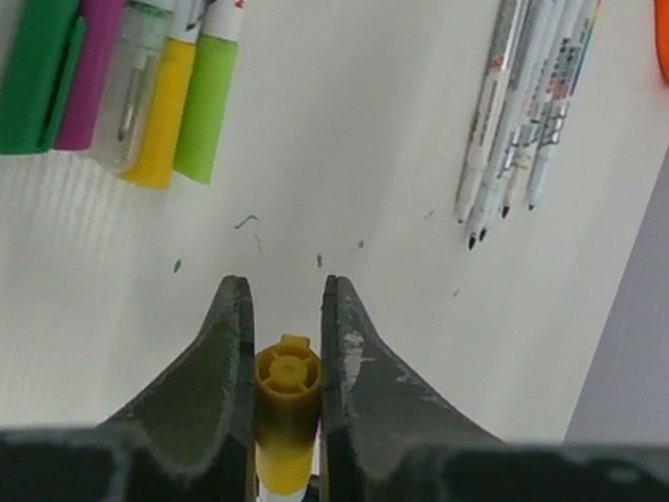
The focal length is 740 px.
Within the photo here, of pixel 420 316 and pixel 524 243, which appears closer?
pixel 420 316

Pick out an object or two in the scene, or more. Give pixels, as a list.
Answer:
- yellow cap (287,379)

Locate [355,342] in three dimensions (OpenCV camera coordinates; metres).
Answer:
(0.003, 0.013, 0.106)

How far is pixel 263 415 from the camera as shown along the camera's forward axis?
81 mm

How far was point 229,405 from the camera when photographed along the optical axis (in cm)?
8.4

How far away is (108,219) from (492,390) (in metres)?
0.354

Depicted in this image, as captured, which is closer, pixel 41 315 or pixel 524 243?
pixel 41 315

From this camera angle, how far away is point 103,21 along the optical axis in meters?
0.165

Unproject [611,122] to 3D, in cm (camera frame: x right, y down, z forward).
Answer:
(18.8, -8.8, 50.4)

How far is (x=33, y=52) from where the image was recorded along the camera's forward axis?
0.157 meters

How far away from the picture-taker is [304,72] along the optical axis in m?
0.242

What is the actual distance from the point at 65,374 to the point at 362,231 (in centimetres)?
13.8

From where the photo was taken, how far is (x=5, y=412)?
0.197m

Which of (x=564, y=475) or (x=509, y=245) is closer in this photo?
(x=564, y=475)

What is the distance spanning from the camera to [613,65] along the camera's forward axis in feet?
1.541

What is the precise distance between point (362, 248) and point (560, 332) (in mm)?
317

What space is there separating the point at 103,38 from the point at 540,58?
0.251 metres

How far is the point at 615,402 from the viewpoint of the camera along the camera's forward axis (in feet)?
2.450
